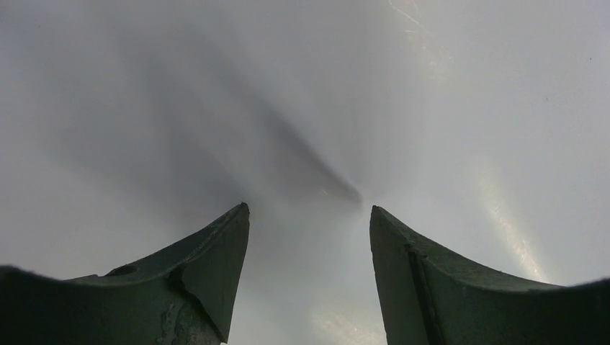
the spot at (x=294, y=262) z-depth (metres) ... 0.173
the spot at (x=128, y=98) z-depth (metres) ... 0.126
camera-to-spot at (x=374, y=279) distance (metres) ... 0.188
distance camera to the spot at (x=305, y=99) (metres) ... 0.136
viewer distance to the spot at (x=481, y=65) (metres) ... 0.142
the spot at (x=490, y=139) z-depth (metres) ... 0.159
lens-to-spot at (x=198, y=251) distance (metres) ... 0.089
